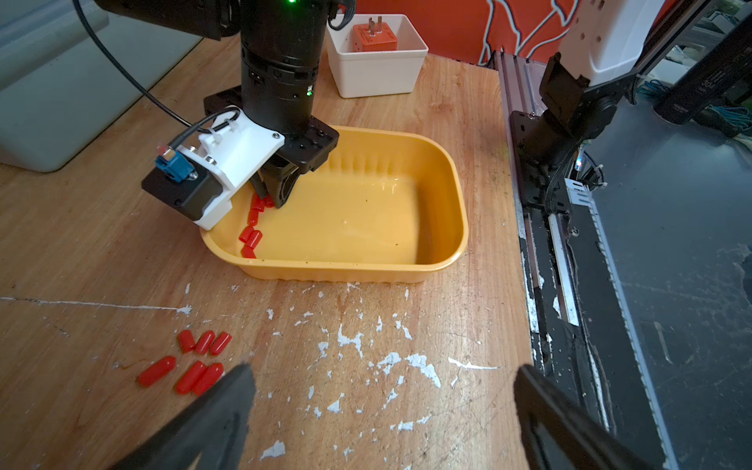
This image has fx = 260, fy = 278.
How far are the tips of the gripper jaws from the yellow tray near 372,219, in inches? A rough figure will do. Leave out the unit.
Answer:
9
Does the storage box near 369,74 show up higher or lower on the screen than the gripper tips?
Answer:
higher
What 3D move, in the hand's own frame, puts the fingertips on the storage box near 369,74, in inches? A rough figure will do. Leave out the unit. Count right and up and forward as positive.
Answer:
(-1, 4, 16)
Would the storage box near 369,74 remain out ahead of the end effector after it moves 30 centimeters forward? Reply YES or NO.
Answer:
YES
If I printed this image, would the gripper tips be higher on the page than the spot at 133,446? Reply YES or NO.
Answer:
YES
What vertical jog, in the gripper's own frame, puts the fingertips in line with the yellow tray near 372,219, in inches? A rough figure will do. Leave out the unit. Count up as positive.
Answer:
-2
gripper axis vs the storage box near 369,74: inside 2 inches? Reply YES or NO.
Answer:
NO
